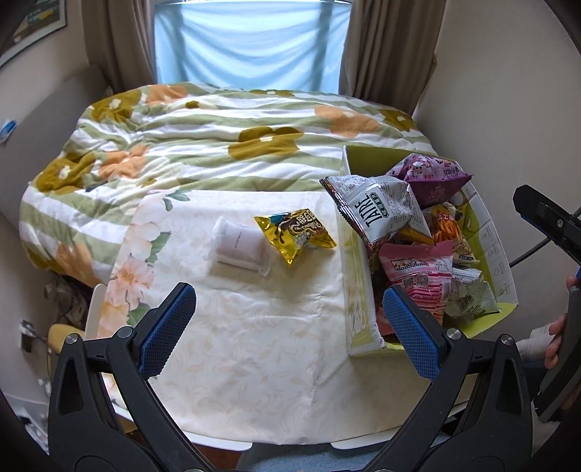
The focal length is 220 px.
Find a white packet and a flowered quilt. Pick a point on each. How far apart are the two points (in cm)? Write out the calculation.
White packet: pixel (236, 244), depth ~ 32.9 cm
Flowered quilt: pixel (178, 138), depth ~ 82.5 cm
Gap across the image ~ 55.7 cm
Depth gap = 82.5 - 32.9 = 49.6 cm
Distance = sqrt(gap across the image**2 + depth gap**2) = sqrt(55.7**2 + 49.6**2) = 74.6 cm
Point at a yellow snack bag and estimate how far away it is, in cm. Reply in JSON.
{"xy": [291, 230], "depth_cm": 32.9}
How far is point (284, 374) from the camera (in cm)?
25.2
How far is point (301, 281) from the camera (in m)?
0.336
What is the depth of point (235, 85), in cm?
128.8
